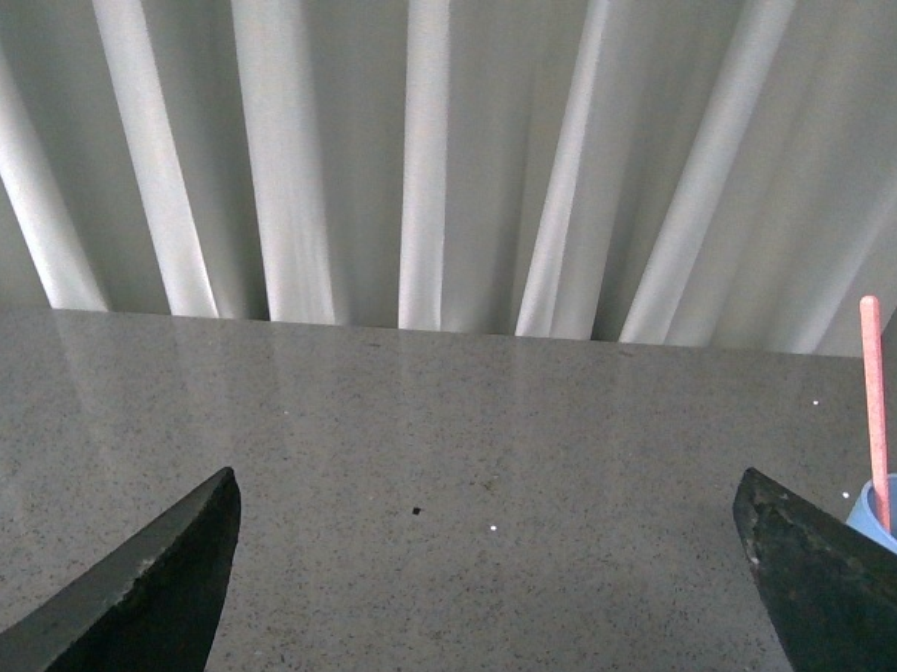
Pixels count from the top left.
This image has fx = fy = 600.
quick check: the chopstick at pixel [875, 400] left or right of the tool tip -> Confirmed: right.
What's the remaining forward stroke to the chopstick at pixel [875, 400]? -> Roughly 179 millimetres ahead of the tips.
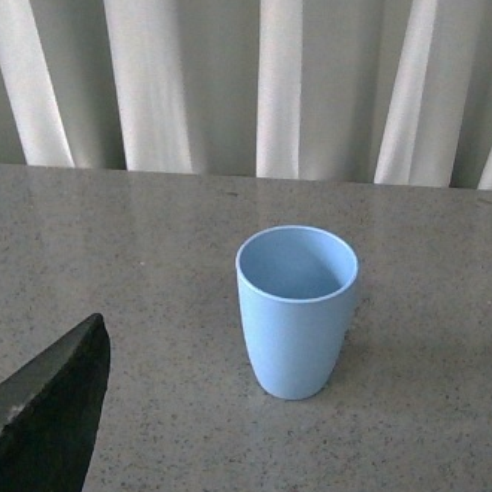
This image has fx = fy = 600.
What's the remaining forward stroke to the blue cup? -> Roughly 196 millimetres ahead of the tips.
